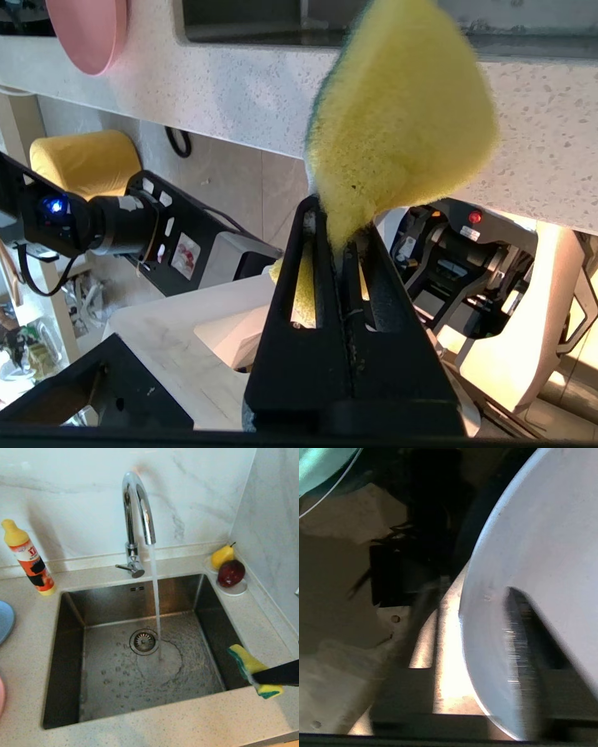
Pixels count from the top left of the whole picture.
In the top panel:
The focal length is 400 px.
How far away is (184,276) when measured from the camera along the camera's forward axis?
1.900ft

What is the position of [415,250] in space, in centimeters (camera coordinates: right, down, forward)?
(31.1, 7.2, 108.7)

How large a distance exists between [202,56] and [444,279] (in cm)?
79.5

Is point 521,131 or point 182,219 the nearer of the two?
point 521,131

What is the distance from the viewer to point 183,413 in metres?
0.234

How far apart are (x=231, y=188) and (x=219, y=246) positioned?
137.0 centimetres

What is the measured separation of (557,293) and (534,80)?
78.4 cm

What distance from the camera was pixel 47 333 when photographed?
55.44 inches

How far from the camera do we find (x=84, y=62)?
0.561 metres

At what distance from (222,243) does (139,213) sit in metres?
0.146

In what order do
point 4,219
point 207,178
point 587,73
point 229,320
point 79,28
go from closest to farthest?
1. point 587,73
2. point 229,320
3. point 4,219
4. point 79,28
5. point 207,178

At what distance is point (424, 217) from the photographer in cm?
106.0

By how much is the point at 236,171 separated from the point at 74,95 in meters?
1.147

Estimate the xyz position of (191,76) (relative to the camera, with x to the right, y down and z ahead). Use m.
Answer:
(-0.123, -0.169, 0.457)

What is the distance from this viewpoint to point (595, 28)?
377 millimetres

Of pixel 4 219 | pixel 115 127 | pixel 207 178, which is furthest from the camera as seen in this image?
pixel 115 127

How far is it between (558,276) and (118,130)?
2398 mm

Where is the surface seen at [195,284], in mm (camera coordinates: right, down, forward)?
(-147, 86, 562)

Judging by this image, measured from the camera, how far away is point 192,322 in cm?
32.1

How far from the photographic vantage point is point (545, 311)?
2.902 feet

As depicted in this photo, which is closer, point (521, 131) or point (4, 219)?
point (521, 131)

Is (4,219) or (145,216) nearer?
(4,219)

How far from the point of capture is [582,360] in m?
1.108
